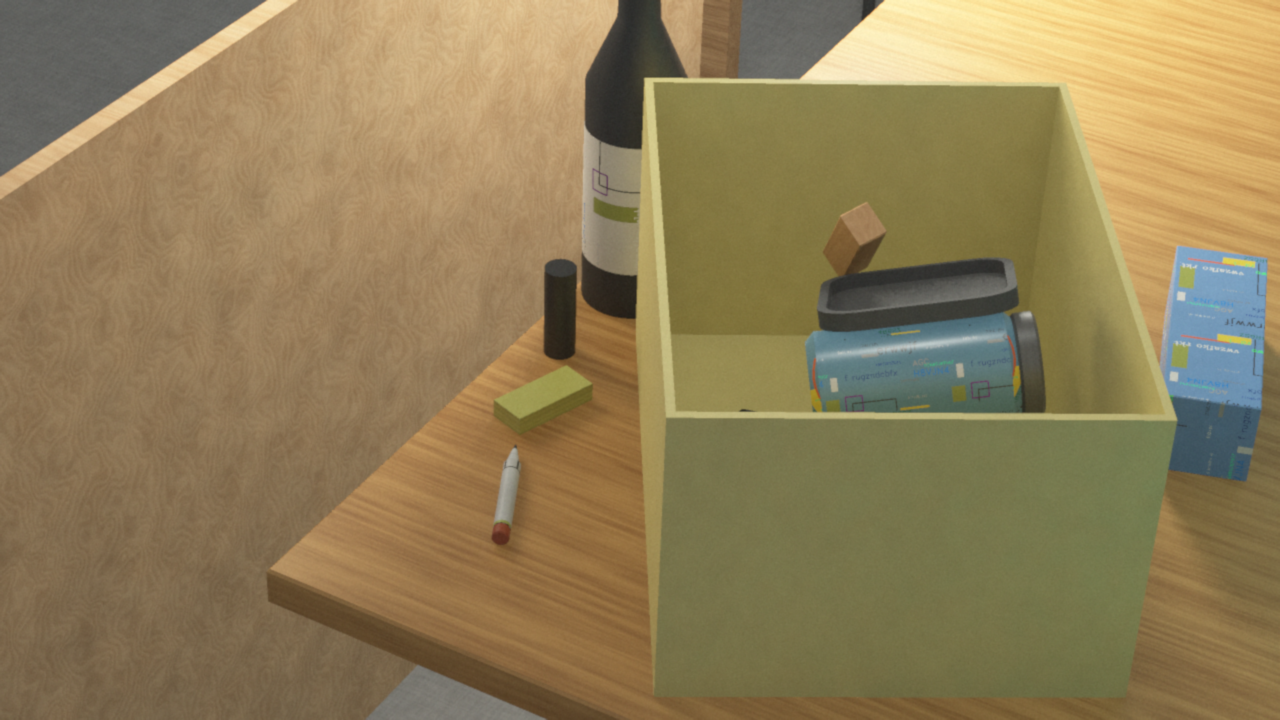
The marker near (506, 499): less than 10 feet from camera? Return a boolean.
True
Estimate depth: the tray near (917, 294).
That's 5.6 feet.
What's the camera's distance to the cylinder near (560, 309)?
Roughly 6.3 feet.
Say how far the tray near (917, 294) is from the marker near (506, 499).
My estimate is 1.0 feet.
